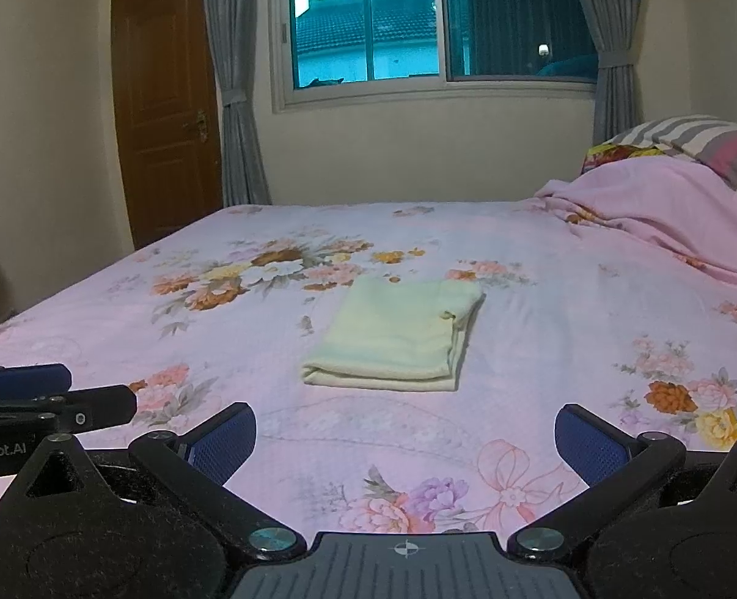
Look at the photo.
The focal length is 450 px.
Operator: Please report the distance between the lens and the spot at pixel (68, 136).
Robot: roughly 219.9 cm
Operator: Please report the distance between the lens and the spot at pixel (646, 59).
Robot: roughly 161.0 cm
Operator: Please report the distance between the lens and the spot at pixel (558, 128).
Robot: roughly 188.6 cm
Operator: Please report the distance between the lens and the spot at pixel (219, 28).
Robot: roughly 192.3 cm
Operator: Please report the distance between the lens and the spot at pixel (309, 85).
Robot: roughly 220.2 cm
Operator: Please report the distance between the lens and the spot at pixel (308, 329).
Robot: roughly 66.8 cm
